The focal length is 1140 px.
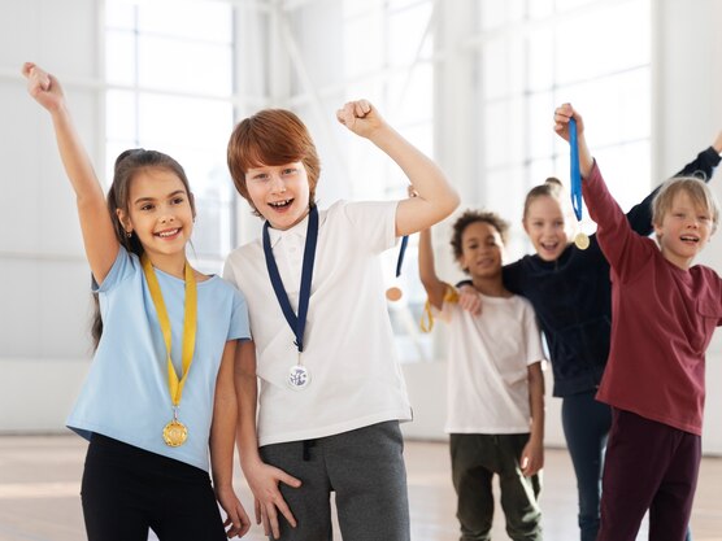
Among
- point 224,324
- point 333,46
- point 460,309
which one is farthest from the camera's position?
point 333,46

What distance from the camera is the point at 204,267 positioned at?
47.0ft

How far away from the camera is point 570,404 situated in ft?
11.1

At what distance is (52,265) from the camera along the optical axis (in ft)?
43.9

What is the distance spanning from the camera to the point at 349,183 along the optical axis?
13234mm

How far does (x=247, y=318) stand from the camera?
2.32 meters

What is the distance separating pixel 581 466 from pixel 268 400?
1.37m

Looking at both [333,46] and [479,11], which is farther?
[333,46]

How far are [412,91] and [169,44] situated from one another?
3.69 metres

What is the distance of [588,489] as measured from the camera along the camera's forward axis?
131 inches

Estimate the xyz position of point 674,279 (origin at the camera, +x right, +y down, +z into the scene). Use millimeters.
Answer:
(783, 23, 2845)

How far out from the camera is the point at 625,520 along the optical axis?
8.90ft

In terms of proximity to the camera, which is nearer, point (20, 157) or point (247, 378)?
point (247, 378)

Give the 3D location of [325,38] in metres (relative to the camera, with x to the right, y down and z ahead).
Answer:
(-0.44, -2.88, 14.12)

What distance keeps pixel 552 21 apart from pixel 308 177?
870 cm

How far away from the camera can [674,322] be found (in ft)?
9.19

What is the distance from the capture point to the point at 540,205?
3491 millimetres

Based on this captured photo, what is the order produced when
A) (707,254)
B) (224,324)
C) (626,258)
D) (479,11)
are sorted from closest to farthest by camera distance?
1. (224,324)
2. (626,258)
3. (707,254)
4. (479,11)

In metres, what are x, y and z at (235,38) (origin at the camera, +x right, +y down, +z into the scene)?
(-1.66, -3.07, 15.05)

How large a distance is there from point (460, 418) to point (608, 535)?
918 millimetres

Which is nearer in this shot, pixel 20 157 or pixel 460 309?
pixel 460 309

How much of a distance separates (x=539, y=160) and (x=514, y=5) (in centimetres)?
157

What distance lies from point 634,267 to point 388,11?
10578 mm
